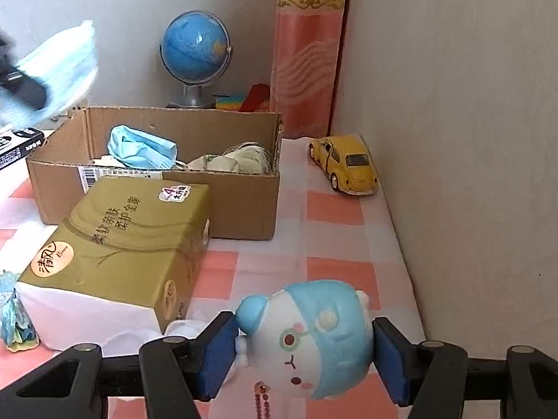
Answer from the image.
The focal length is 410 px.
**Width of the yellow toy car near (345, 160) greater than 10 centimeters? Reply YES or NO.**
NO

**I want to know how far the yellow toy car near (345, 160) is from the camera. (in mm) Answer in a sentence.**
The yellow toy car near (345, 160) is at a depth of 426 millimeters.

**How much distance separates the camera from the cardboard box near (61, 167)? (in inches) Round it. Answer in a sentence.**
The range from the camera to the cardboard box near (61, 167) is 12 inches.

